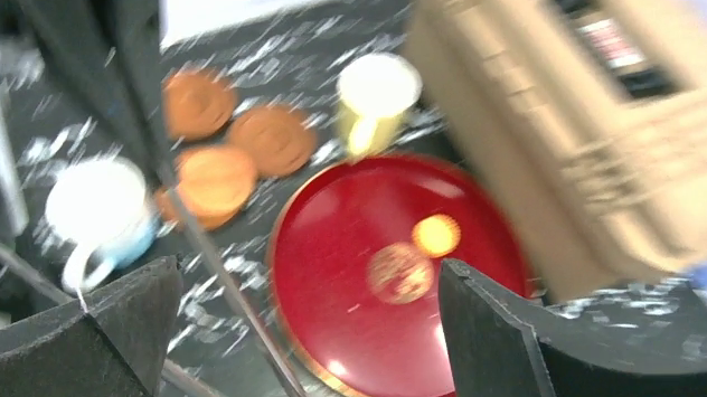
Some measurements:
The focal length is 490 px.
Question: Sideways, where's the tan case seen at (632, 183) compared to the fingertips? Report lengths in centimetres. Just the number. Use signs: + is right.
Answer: 26.4

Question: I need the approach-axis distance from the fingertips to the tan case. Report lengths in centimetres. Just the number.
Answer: 19.3

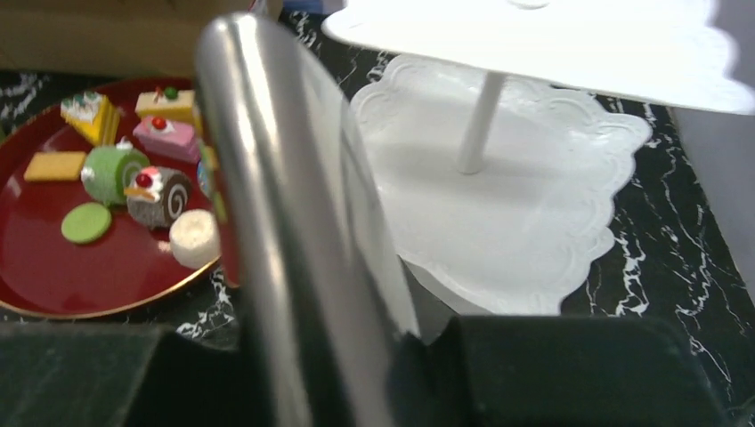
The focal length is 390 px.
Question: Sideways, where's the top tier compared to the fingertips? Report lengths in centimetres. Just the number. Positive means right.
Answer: 10.7

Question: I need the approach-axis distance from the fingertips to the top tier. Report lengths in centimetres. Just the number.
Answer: 5.9

